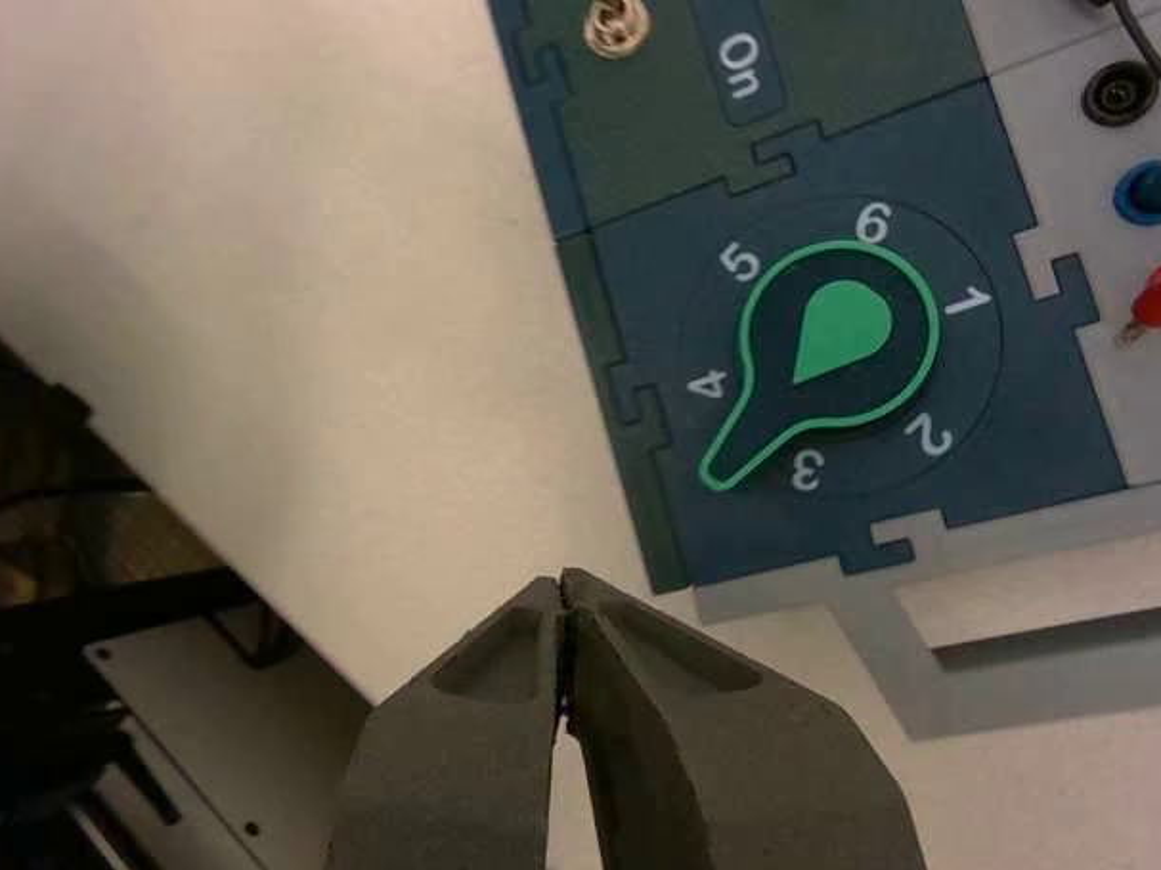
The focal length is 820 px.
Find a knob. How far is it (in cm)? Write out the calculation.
Pixel: (834, 352)
Edges: (763, 274), (835, 426)
Size in pixels = sqrt((835 - 763)**2 + (426 - 274)**2) = 168 px
Actual size ~ 3.9 cm
Depth = focal length * actual size / size in pixels = 820 * 3.9 / 168 = 19.0 cm
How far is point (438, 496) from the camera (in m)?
0.329
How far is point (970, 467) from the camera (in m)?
0.191
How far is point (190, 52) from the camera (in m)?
0.374
